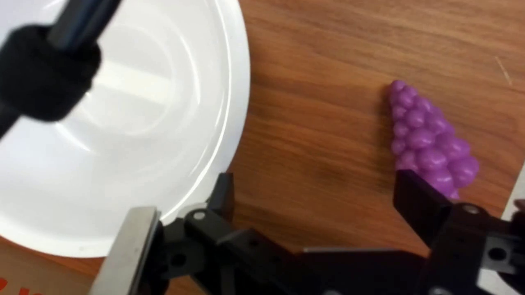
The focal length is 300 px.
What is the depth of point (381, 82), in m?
0.210
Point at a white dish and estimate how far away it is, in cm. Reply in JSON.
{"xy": [236, 90], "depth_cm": 14.7}
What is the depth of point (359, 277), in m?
0.085
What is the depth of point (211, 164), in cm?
15.8
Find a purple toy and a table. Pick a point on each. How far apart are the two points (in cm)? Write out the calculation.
Purple toy: pixel (427, 139), depth ≈ 17.5 cm
Table: pixel (311, 102), depth ≈ 21.9 cm
Difference across the image ≈ 6.7 cm
Depth difference = 21.9 − 17.5 = 4.4 cm
Straight-line distance = √(difference across the image² + depth difference²) = √(6.7² + 4.4²) = 8.0 cm
